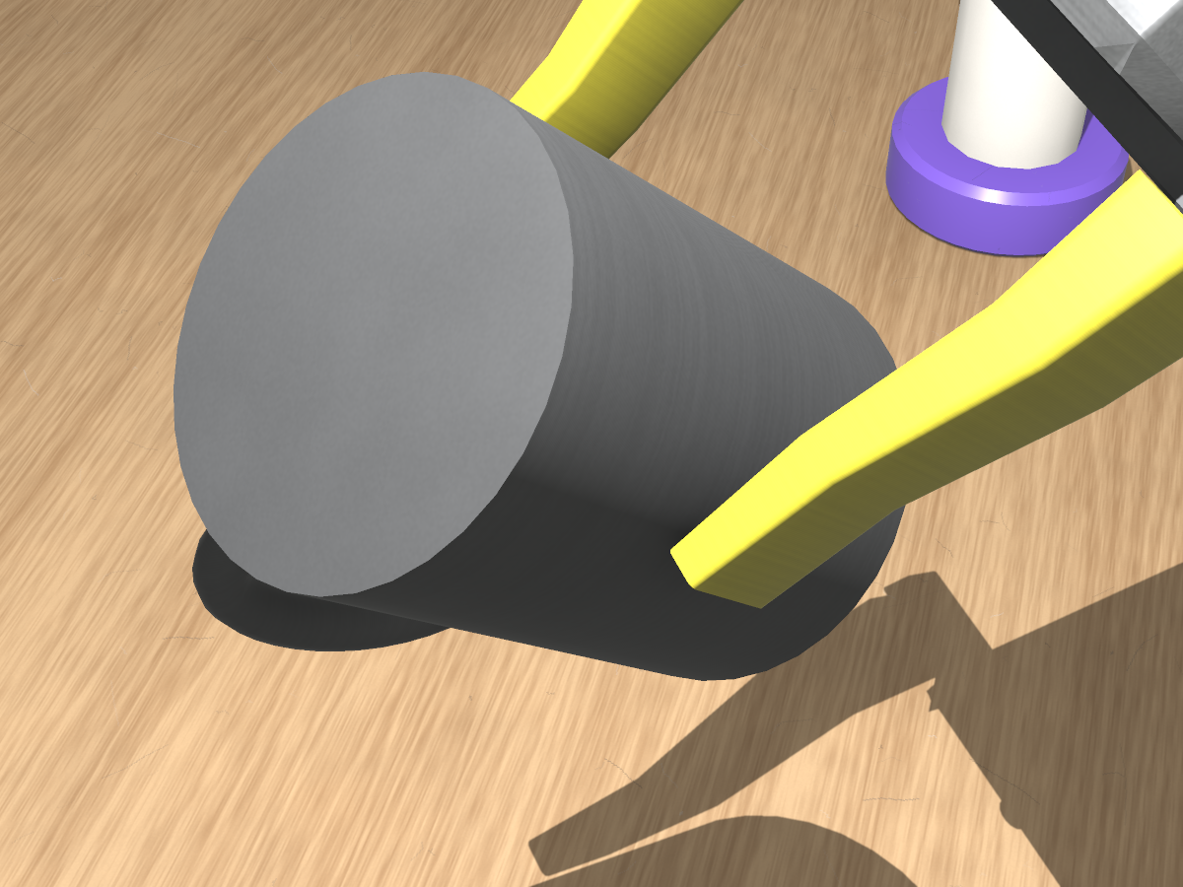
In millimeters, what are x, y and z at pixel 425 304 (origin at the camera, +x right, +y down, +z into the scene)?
(-23, -19, 246)

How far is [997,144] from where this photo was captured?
0.799m

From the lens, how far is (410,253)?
0.250 m

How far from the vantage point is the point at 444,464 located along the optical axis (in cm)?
23.7

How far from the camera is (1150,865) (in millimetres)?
584

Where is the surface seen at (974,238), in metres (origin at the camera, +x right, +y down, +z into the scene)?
(0.172, -0.092, 0.809)

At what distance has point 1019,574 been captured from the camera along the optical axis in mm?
676

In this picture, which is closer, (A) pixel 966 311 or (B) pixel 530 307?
(B) pixel 530 307

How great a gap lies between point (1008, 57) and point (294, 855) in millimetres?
445

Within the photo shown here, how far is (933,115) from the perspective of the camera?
83.6cm

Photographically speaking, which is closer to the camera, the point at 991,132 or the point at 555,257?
the point at 555,257

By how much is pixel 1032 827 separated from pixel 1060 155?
0.337 m

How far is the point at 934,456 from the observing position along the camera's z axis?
24.6 cm

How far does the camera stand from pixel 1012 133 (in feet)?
2.602

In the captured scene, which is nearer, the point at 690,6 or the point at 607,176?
the point at 607,176

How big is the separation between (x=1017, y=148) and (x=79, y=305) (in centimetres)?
41.9

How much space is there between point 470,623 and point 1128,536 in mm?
481
